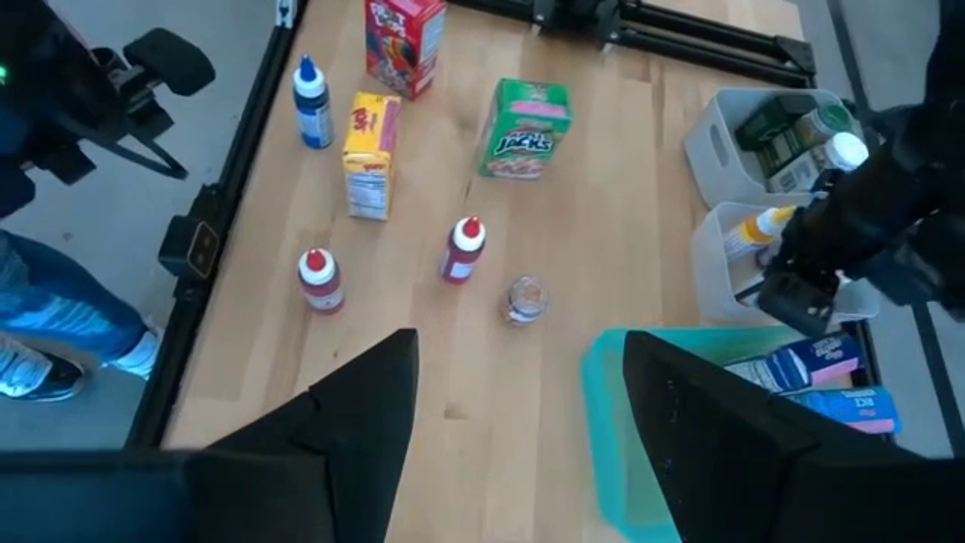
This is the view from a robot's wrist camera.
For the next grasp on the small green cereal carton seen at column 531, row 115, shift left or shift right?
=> right
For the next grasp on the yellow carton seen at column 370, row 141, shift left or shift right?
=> left
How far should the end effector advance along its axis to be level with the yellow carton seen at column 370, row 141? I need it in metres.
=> 0.336 m
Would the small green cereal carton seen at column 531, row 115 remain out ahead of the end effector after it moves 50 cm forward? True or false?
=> false
